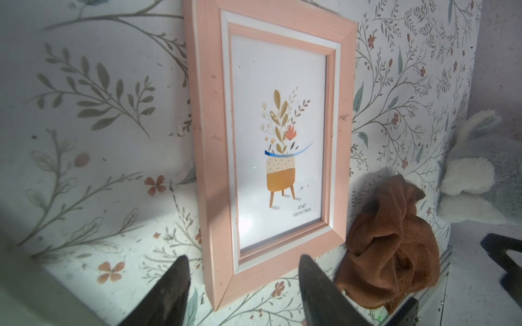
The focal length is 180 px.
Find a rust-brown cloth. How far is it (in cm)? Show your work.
Position in the image: (390, 265)
Edge pixels: (358, 304), (419, 217)
Apparent size = √((419 − 358)² + (304 − 217)²) = 106 px
Physical size ≈ 12.4 cm
Distance from the camera = focal length × physical size ÷ apparent size = 180 × 12.4 ÷ 106 = 21.1 cm
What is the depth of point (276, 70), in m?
0.13
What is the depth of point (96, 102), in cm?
9.6
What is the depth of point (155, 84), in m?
0.11
